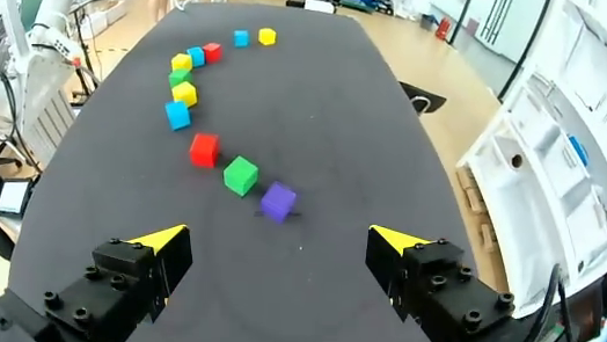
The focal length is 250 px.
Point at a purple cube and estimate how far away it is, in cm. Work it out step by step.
Position in the image: (278, 201)
Edges: (265, 194), (291, 210)
Size in pixels = √((291 − 265)² + (210 − 194)²) = 31 px
Real size ≈ 3.3 cm
Depth = focal length × real size ÷ size in pixels = 250 × 3.3 ÷ 31 = 26.6 cm
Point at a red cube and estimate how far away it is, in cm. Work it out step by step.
Position in the image: (204, 148)
Edges: (203, 166), (206, 134)
Size in pixels = √((206 − 203)² + (166 − 134)²) = 32 px
Real size ≈ 4.1 cm
Depth = focal length × real size ÷ size in pixels = 250 × 4.1 ÷ 32 = 32.0 cm
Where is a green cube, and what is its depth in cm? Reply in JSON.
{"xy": [240, 175], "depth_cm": 27.8}
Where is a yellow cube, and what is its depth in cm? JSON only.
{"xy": [183, 93], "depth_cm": 36.7}
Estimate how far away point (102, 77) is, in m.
1.652
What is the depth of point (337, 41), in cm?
63.7
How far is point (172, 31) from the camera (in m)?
0.585
